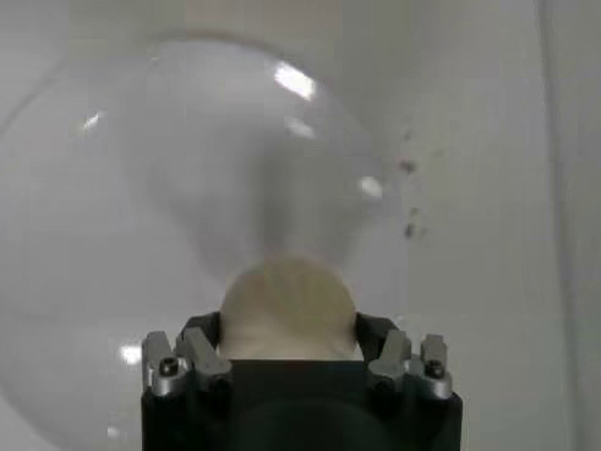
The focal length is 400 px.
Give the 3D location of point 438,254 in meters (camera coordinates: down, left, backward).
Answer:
(0.024, -0.114, -0.344)

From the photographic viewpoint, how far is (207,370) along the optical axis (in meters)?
0.144

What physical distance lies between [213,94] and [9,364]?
0.241 m

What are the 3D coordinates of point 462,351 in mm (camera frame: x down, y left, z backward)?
(105, -134, -344)

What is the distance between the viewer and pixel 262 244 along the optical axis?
30.8 cm

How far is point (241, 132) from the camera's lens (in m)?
0.306

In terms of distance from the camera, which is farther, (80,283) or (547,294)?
(547,294)

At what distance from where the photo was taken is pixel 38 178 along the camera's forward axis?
26.5 centimetres

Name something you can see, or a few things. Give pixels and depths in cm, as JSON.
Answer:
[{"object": "plate", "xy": [104, 245], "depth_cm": 27.9}]

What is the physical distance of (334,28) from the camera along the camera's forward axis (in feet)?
1.108

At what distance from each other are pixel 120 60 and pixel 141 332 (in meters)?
0.196

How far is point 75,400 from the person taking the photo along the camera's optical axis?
268 millimetres

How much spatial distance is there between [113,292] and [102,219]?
2.08 inches

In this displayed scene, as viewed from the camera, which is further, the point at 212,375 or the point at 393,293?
the point at 393,293

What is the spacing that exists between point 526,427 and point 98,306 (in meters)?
0.364

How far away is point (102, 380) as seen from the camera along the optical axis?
0.897 feet

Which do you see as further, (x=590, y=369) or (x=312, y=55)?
(x=590, y=369)

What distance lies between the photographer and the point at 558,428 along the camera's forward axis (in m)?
0.362
